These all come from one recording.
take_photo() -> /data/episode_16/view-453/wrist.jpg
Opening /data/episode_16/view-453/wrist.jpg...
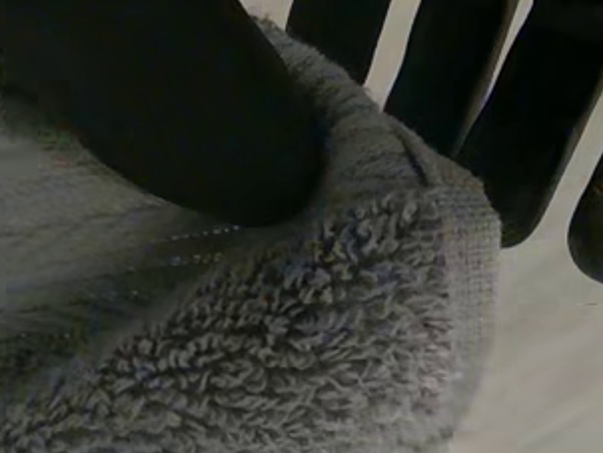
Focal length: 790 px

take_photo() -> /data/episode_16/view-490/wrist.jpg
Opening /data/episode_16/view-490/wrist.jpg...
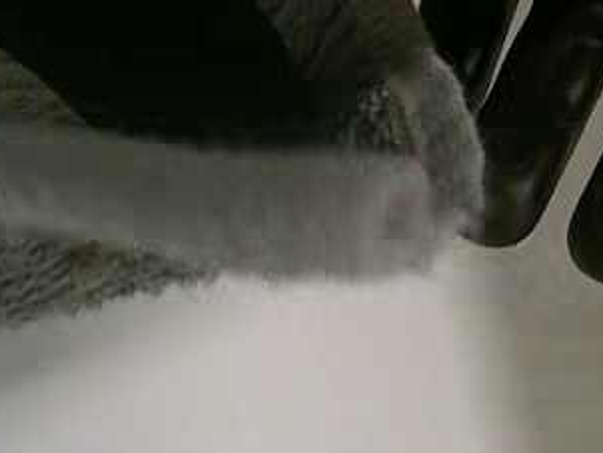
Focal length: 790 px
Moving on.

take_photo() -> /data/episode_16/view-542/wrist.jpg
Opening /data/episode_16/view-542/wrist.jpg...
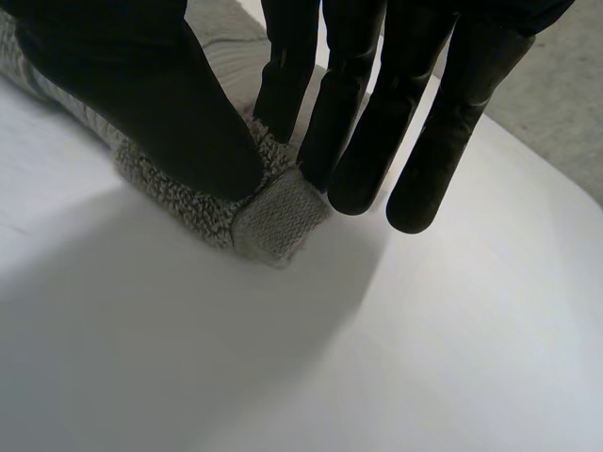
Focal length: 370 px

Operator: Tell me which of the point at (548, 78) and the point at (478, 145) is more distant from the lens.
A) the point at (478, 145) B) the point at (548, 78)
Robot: B) the point at (548, 78)
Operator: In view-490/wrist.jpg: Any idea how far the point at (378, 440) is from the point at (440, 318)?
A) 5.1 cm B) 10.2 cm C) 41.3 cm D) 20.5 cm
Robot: B) 10.2 cm
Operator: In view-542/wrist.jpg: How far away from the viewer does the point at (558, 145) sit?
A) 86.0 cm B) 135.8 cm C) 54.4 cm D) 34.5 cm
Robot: C) 54.4 cm
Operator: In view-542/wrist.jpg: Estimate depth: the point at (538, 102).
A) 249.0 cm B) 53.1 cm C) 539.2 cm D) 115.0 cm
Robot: B) 53.1 cm
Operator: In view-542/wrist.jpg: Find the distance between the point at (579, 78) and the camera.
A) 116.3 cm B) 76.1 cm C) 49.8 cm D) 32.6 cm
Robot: C) 49.8 cm
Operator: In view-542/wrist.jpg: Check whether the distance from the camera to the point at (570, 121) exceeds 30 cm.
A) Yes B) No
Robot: A) Yes
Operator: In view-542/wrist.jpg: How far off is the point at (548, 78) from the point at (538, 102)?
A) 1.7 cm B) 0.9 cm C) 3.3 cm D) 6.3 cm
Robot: C) 3.3 cm
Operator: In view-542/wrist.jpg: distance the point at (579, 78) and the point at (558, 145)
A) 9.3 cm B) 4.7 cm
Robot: A) 9.3 cm
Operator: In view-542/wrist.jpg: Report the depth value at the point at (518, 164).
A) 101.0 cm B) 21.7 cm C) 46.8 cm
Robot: C) 46.8 cm
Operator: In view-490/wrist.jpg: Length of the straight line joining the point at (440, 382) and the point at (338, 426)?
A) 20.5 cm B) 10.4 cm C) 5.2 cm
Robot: B) 10.4 cm
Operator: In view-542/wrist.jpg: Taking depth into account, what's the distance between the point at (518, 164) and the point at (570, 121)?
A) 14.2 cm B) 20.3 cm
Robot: A) 14.2 cm
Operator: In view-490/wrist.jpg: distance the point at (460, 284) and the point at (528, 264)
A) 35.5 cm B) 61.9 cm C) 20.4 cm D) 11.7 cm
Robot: D) 11.7 cm
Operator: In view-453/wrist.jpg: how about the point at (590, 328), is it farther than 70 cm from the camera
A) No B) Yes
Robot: A) No
